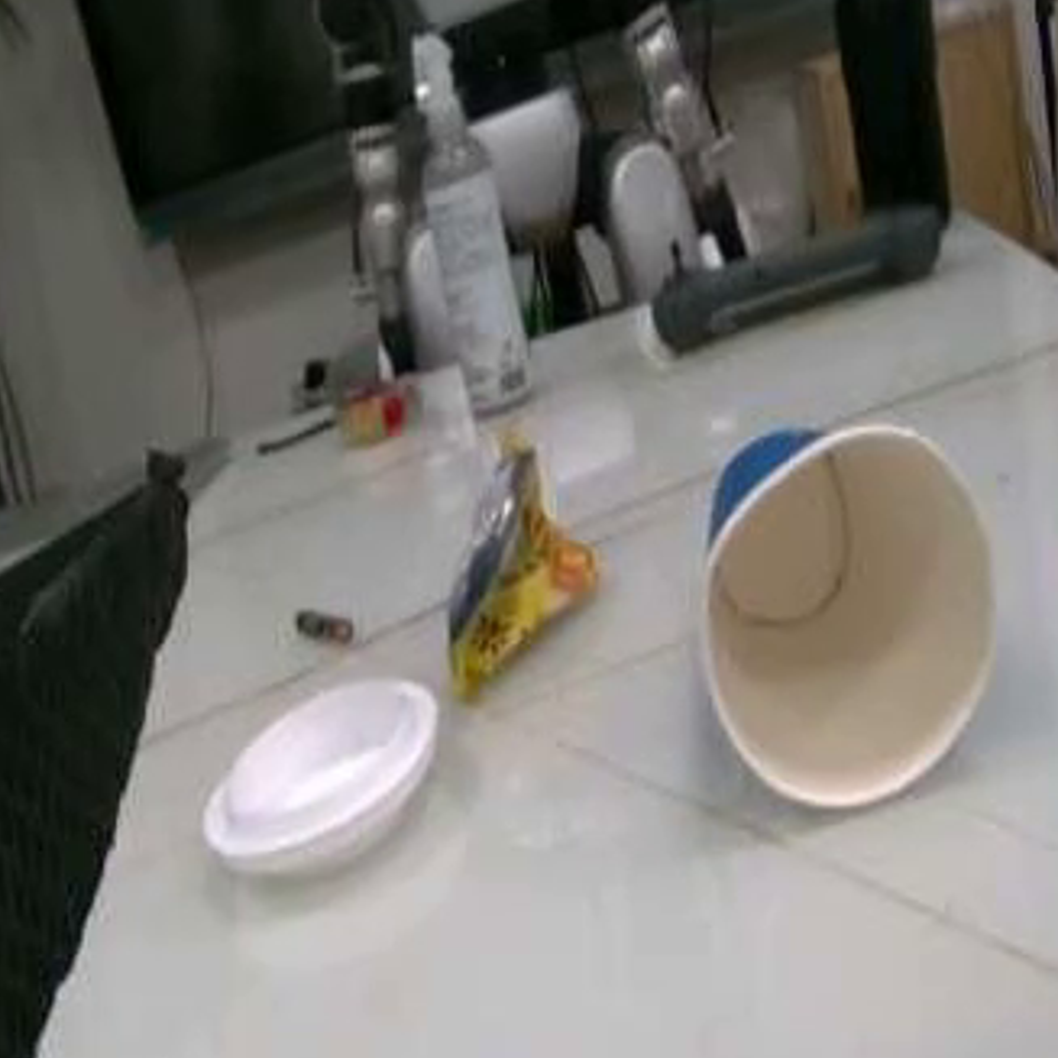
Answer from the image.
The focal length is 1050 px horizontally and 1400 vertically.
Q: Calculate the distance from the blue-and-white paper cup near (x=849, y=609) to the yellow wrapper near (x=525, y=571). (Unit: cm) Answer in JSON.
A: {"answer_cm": 19.6}
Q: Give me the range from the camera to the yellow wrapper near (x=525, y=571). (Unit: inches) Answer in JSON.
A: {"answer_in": 19.8}
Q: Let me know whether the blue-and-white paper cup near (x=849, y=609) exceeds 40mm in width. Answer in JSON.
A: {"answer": true}
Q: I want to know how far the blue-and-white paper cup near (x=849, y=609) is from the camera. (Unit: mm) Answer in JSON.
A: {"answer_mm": 338}
